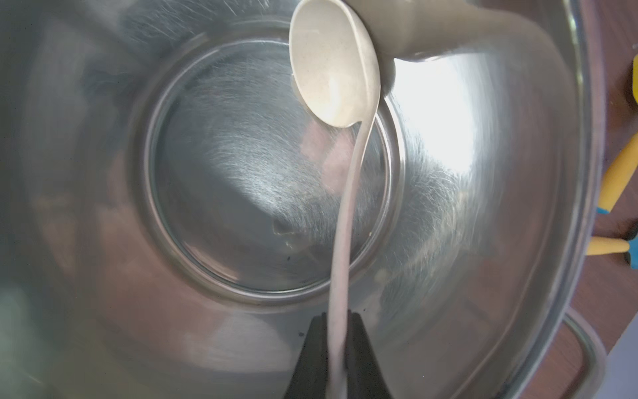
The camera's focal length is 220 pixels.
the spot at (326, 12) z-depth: 4.5 inches.
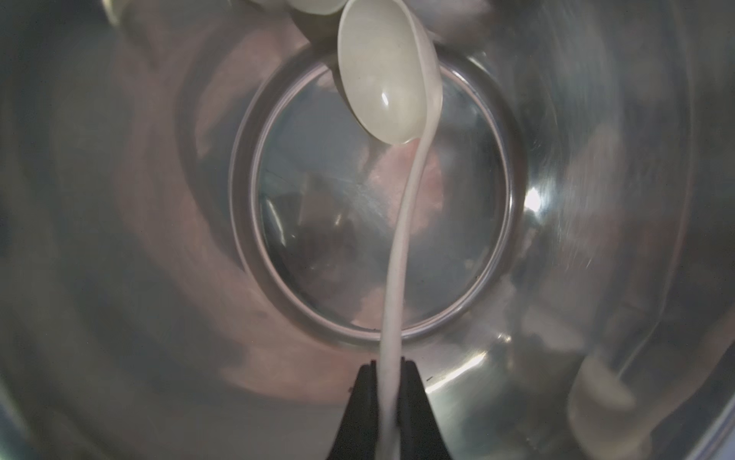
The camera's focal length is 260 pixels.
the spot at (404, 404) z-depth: 2.8 inches.
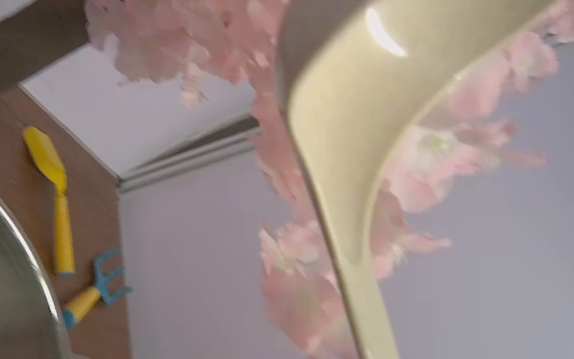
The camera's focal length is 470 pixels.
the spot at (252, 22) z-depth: 9.9 inches.
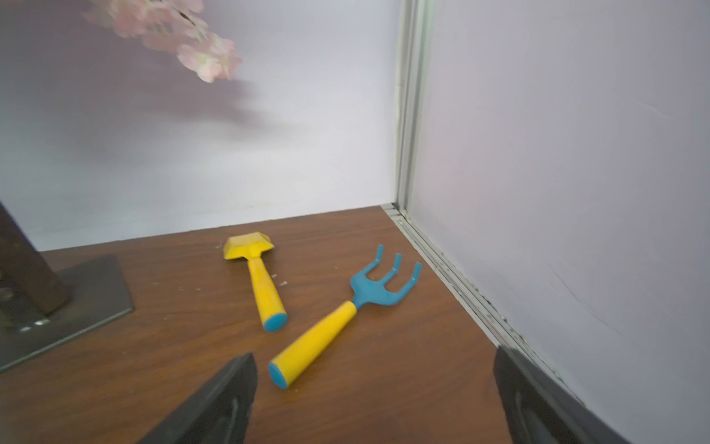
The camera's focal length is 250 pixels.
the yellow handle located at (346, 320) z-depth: 11.4 inches.
